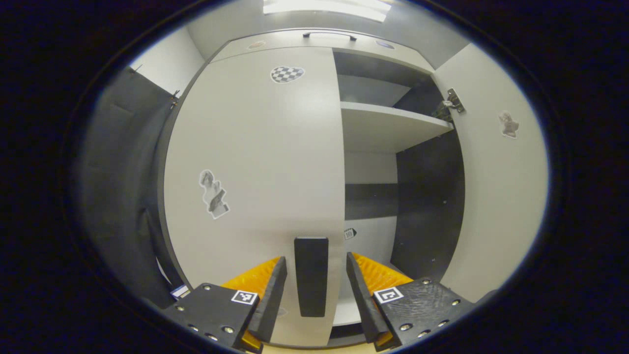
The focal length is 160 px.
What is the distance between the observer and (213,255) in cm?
15.3

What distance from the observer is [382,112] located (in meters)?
0.22

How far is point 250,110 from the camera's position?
17.1cm

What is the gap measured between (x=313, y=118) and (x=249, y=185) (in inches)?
4.43

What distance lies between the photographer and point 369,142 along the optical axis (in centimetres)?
38.4

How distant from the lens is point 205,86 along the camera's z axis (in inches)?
6.99

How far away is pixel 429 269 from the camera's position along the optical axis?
25.8 centimetres

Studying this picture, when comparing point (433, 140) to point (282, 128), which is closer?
point (282, 128)

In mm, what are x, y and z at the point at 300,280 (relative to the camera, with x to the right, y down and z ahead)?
(-12, 108, 118)

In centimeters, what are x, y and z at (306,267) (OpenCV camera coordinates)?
(-0.6, 9.0, 12.0)

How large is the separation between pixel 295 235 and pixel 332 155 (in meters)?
0.11

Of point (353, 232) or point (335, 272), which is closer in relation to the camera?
point (335, 272)

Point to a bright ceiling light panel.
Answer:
(327, 7)

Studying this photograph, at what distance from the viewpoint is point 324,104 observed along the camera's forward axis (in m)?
0.17

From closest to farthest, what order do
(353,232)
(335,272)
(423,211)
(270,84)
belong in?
(335,272)
(270,84)
(423,211)
(353,232)

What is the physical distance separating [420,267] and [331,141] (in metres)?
0.45

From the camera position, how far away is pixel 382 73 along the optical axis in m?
0.26

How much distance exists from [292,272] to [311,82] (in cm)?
27.4
